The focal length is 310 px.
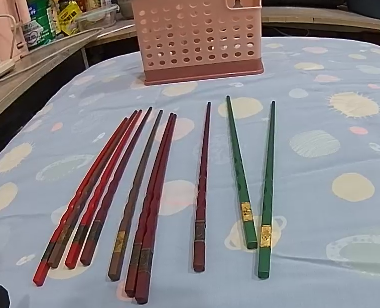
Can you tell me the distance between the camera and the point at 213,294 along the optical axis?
17.4cm

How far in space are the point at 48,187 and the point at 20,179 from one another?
0.214 ft

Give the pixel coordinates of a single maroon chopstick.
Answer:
(202, 190)

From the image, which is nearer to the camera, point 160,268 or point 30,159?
point 160,268

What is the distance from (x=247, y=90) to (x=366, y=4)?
0.683 meters

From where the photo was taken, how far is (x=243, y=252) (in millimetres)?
196

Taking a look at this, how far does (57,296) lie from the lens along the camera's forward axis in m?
0.195

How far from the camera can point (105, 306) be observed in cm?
18.1

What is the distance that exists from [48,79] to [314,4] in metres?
0.796

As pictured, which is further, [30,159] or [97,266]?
[30,159]

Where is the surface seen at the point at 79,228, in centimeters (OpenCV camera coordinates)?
(-9.4, 5.6, 24.3)

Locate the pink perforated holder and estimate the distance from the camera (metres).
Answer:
(202, 37), 0.437 metres

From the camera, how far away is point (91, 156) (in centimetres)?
34.1

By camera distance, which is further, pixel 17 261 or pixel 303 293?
pixel 17 261

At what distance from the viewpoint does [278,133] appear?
307 mm

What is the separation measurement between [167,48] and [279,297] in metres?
0.392

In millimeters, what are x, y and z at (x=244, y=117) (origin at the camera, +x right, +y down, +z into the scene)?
(59, -42, 345)

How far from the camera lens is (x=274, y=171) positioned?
0.848ft

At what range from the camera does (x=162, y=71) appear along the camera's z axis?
1.571ft
